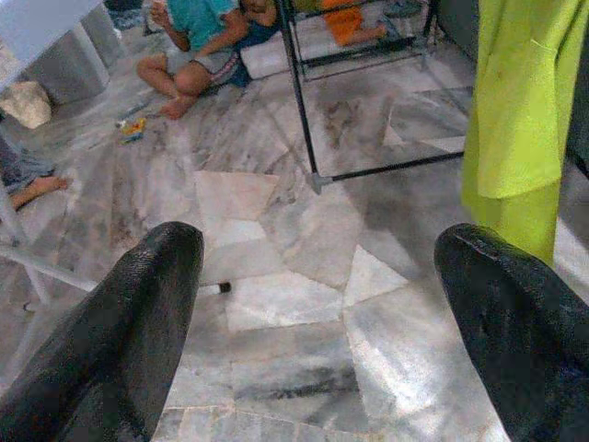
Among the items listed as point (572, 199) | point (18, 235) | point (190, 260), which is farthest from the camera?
point (572, 199)

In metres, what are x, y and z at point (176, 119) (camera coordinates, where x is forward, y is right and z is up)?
(1.510, -0.489, 0.409)

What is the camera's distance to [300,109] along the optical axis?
955 millimetres

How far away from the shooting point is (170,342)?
76 mm

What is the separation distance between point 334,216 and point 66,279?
631mm

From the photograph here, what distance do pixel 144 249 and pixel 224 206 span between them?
1.05m

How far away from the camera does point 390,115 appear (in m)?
1.23

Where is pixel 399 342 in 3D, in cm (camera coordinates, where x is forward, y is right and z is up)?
(75.2, 21.3, -25.1)

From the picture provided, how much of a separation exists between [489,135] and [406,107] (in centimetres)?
87.7

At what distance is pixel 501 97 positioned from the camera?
15.98 inches

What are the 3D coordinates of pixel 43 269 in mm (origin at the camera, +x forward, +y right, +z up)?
(706, -484, -96)

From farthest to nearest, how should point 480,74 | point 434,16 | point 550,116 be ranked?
1. point 434,16
2. point 480,74
3. point 550,116

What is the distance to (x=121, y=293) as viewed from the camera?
0.211ft

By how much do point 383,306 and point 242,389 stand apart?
34.5cm

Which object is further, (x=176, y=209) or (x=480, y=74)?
(x=176, y=209)

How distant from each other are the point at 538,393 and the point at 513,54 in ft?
1.39

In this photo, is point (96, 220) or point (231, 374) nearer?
point (231, 374)

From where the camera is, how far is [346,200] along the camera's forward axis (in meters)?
1.03

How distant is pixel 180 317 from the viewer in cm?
8.3

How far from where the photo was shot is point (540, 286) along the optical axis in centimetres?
6.3

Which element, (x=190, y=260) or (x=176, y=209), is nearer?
(x=190, y=260)

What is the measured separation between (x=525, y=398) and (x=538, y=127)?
0.40m

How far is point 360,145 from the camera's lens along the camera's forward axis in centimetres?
116.8
